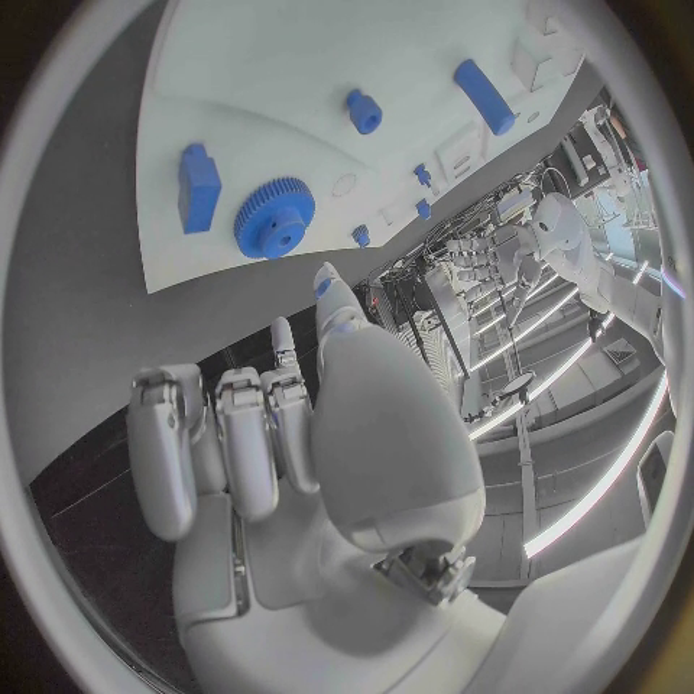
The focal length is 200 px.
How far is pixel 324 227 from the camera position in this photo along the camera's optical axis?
0.617 feet

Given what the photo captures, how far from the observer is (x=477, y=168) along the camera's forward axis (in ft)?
0.71

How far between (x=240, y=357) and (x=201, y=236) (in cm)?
62.6

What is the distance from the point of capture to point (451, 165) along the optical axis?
16.9 cm

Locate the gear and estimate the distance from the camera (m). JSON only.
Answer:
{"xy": [276, 217], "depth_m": 0.108}

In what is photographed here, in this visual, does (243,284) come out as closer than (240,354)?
Yes

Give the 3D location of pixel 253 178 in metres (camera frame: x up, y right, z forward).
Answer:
(0.076, -0.049, 0.088)

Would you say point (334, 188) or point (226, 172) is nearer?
point (226, 172)

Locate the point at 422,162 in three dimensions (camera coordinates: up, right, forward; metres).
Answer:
(0.155, 0.086, 0.160)

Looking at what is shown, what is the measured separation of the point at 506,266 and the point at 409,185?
0.744 feet

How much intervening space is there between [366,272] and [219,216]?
0.52m

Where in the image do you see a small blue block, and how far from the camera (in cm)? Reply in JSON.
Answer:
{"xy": [197, 187], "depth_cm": 4.9}

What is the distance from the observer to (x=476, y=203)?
466 mm

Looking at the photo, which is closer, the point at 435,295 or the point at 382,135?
the point at 382,135

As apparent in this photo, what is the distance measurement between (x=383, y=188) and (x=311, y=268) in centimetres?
14.5

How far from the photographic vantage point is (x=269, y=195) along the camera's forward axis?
0.10 metres

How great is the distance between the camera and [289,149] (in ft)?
0.28

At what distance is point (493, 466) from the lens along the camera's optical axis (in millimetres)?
2390

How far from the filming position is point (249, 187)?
91 mm
